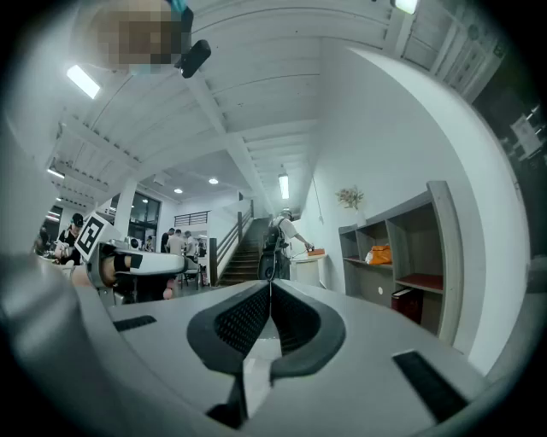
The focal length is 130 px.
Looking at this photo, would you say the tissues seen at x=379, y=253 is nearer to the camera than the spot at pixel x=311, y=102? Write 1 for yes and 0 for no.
1
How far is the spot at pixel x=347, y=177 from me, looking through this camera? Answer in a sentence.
It's about 1.04 meters away.
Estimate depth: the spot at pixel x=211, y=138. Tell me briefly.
Close to 1.54 meters.
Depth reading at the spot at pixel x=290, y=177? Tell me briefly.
3.15 meters, roughly.
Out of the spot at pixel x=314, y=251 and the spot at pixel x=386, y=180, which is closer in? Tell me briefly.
Closer: the spot at pixel x=386, y=180
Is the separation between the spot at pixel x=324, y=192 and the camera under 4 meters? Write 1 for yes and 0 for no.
1
